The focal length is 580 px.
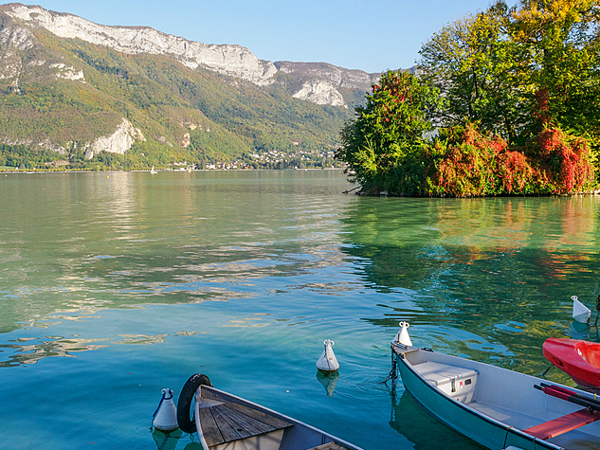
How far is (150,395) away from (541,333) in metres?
9.62

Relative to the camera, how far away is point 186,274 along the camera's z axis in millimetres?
22360

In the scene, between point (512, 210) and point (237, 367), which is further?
point (512, 210)

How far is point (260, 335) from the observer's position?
14442 mm

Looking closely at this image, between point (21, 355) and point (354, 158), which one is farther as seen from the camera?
point (354, 158)

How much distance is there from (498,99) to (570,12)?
11.7m

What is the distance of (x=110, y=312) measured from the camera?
16520mm

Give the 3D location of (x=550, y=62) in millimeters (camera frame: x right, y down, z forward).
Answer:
(26781, -17551, 63506)

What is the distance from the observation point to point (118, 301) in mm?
17760

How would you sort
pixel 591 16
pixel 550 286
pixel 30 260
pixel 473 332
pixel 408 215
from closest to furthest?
pixel 473 332, pixel 550 286, pixel 30 260, pixel 408 215, pixel 591 16

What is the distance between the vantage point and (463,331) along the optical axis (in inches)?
586

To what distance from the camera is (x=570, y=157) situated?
60.8 meters

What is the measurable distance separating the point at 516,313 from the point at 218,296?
29.3ft

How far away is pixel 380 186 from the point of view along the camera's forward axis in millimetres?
66893

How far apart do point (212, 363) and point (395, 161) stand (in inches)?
2136

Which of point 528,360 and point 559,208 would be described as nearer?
point 528,360

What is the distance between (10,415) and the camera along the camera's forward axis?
9690 millimetres

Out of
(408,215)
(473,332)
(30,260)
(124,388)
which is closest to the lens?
(124,388)

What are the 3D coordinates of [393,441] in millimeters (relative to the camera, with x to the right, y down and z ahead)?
(1441, 3364, 9142)

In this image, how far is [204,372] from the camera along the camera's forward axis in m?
12.0

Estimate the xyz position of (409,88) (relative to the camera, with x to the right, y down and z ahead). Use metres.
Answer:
(12.33, -15.42, 65.66)

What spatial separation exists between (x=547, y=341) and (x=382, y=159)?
55.1m

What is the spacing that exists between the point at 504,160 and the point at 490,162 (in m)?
1.44
